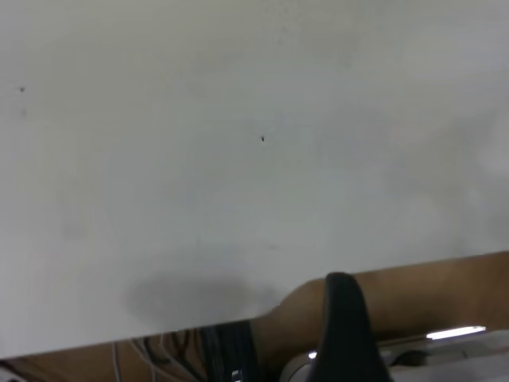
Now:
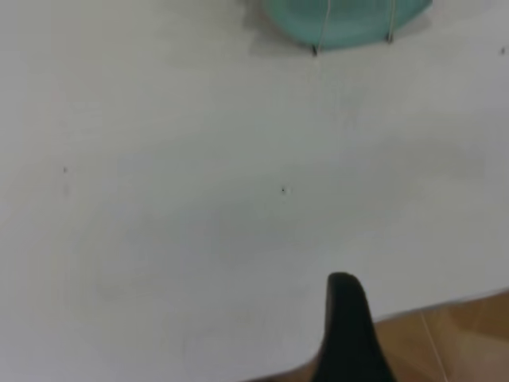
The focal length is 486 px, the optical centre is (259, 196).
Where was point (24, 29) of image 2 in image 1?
out of view
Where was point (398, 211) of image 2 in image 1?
[372, 179]
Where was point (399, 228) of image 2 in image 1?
[371, 198]
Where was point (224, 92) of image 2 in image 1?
[206, 18]
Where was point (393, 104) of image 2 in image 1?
[387, 56]
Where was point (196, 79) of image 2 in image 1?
out of view
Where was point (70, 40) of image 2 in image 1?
out of view
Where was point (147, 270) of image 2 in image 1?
[115, 218]
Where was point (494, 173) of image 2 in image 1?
[473, 147]
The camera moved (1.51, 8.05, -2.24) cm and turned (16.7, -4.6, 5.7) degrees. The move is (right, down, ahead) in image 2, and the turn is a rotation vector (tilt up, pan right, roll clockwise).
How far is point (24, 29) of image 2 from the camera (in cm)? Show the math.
Same point in image 1: out of view, so can't triangulate
Estimated depth ≈ 53.0 cm
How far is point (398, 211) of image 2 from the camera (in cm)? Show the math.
Same point in image 1: (372, 179)
Lens distortion: small
Without the rotation = (372, 179) rotated by (-16.7, 4.6, -5.7) degrees = (423, 311)
Shift in y = 311 - 211 = 100 px
Pixels from centre = 311 - 196 = 115 px
Depth = (focal length * move down - pixels from centre * move ahead) / shift = (486 * 8.05 - 115 * (-2.24)) / 100 = (3912.3 - (-257.6)) / 100 = 4169.9 / 100 = 41.7 cm
